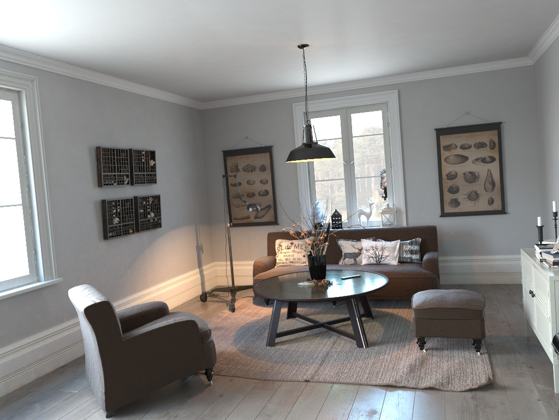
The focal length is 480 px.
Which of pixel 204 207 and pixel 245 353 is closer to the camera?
pixel 245 353

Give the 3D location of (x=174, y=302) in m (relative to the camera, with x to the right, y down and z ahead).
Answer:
(-1.33, 1.22, 6.16)

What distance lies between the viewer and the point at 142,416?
10.6 ft

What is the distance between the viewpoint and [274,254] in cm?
635

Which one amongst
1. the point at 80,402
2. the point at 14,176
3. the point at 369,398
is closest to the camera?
the point at 369,398

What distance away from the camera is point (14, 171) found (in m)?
4.23

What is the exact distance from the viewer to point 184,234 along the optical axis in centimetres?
658

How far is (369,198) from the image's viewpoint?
645 cm

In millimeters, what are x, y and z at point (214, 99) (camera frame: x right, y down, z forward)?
(-930, -1544, 6958)

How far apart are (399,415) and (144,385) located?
170 centimetres

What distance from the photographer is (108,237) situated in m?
5.04

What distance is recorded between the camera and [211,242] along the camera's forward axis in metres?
7.31

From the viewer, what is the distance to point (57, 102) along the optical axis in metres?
4.50

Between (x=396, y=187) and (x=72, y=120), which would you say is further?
(x=396, y=187)

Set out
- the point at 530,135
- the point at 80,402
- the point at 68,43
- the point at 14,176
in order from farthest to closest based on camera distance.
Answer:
the point at 530,135 → the point at 14,176 → the point at 68,43 → the point at 80,402

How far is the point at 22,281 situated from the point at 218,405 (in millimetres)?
2040

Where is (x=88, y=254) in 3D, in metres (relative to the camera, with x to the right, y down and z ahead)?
(-1.89, 0.47, 4.78)

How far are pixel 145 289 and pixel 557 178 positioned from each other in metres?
4.65

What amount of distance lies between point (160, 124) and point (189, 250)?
1.74m

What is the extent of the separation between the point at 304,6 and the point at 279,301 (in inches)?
97.8

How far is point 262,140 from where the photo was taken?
6973 mm

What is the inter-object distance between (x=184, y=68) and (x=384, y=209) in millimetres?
3064
